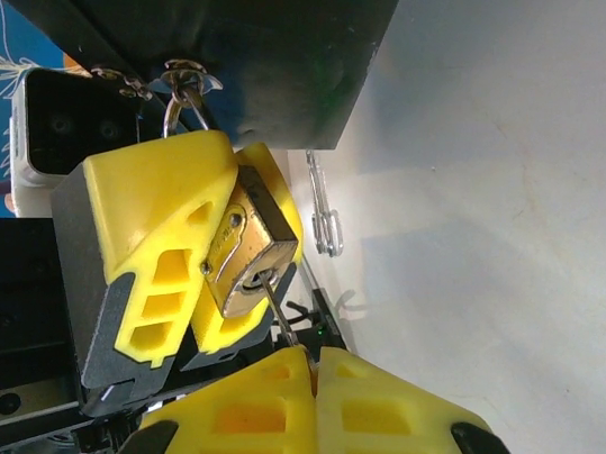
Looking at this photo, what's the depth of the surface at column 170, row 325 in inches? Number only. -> 4.8
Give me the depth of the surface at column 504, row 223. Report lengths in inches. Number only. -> 5.6
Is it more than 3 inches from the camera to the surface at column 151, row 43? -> Yes
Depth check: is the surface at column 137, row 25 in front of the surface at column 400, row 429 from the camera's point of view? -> No
